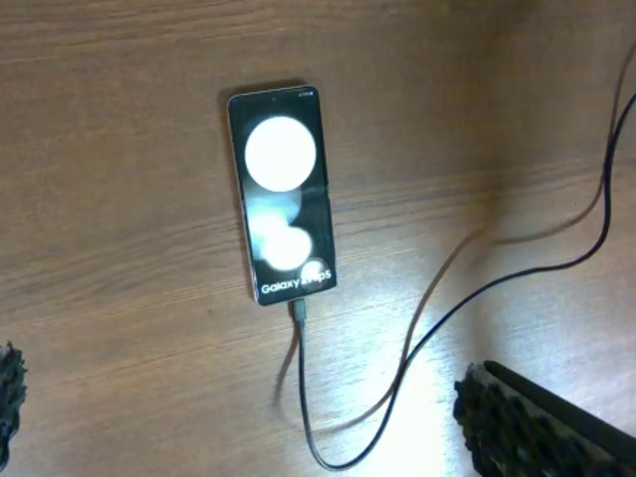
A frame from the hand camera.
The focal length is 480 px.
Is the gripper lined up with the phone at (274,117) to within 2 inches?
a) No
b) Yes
b
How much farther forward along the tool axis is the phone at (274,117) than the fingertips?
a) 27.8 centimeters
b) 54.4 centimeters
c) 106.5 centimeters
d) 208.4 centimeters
a
